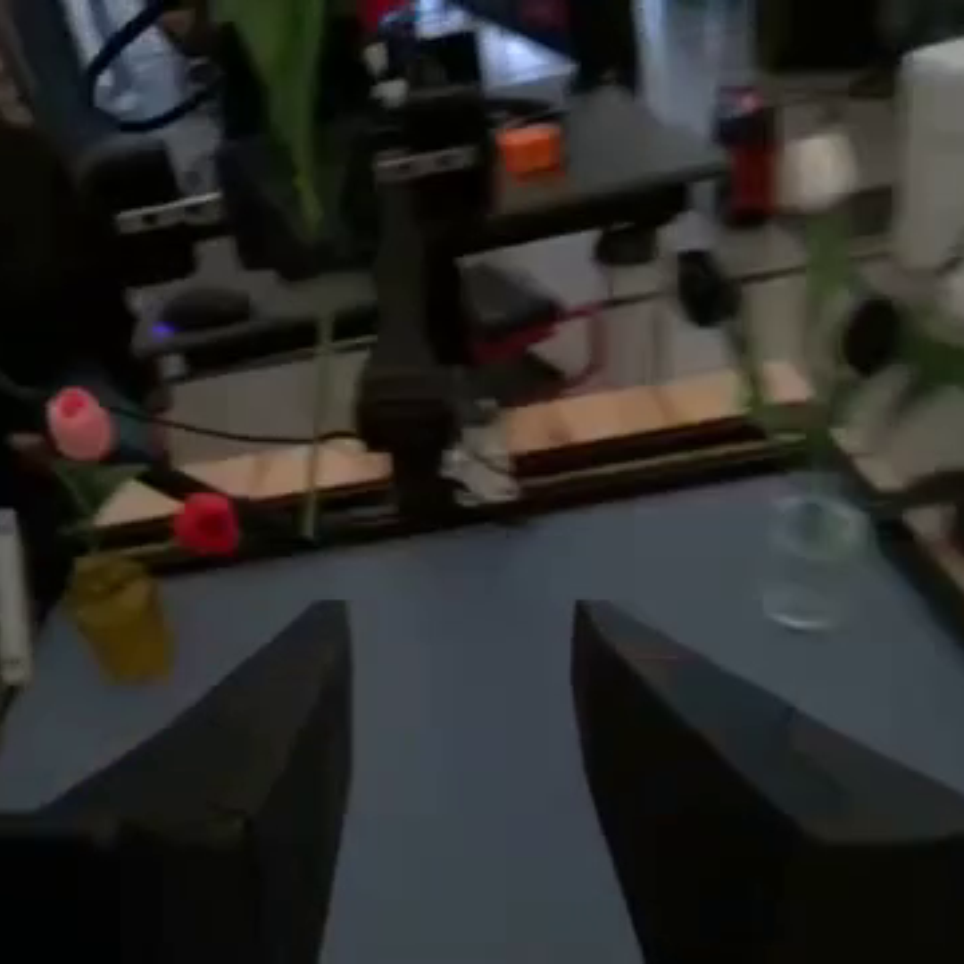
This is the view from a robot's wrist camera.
What is the longest measurement of the yellow vase at x=113, y=590?
11.1 cm
Teleop here, how wide is the yellow vase at x=113, y=590 so I can set the jaws?
6.1 cm
